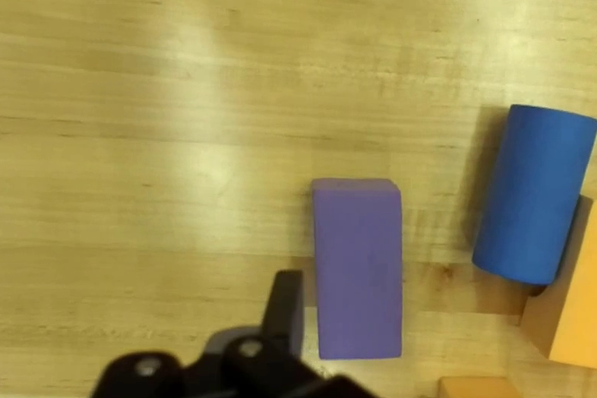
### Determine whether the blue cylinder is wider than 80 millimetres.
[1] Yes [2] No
2

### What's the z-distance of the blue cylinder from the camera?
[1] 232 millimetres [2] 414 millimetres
1

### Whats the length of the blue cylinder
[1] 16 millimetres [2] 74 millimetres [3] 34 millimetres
2

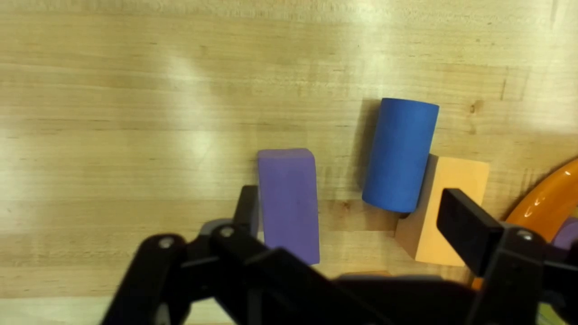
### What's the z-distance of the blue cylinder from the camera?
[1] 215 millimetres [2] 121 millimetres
1

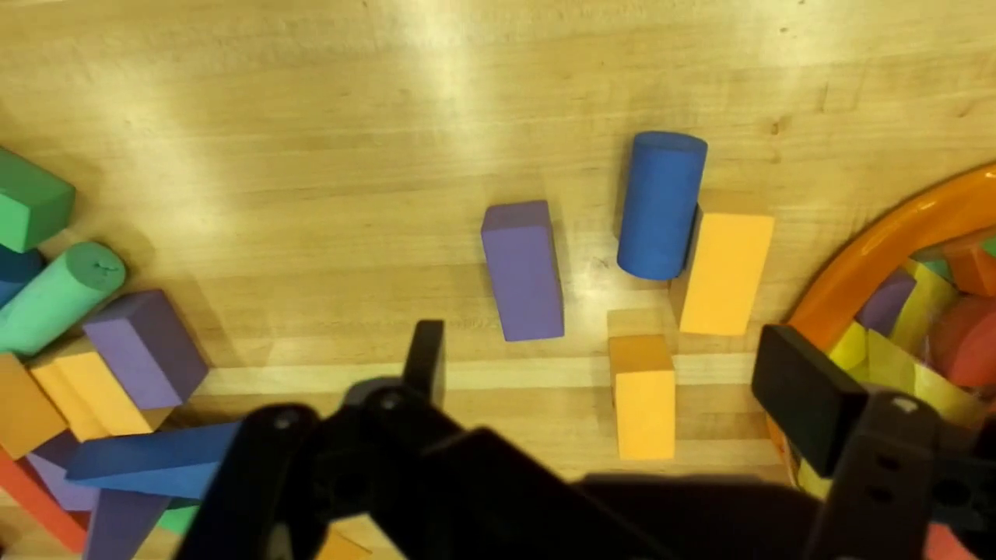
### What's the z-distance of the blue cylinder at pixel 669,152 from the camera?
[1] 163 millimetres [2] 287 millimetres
2

